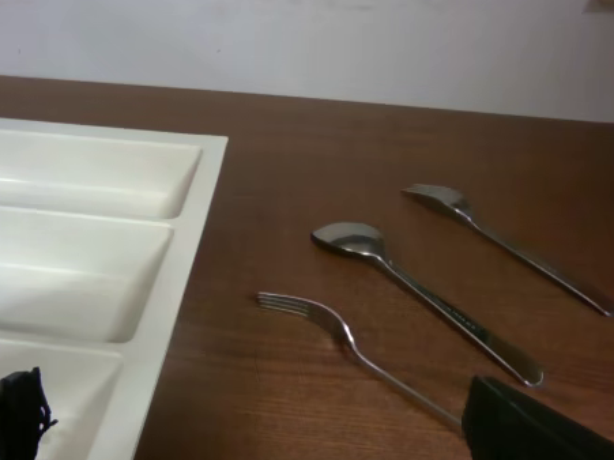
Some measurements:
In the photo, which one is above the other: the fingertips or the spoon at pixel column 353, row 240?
The spoon at pixel column 353, row 240.

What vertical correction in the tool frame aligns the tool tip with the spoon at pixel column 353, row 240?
Down 7.9 cm.

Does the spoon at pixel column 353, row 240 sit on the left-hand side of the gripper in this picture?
No.

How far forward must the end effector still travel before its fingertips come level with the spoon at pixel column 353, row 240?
24.6 cm.

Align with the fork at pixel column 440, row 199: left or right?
Right.

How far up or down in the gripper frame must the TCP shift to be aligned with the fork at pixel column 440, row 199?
Down 6.6 cm.

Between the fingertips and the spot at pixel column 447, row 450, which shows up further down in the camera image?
The spot at pixel column 447, row 450.

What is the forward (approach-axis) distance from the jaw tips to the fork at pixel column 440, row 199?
30.5 cm.

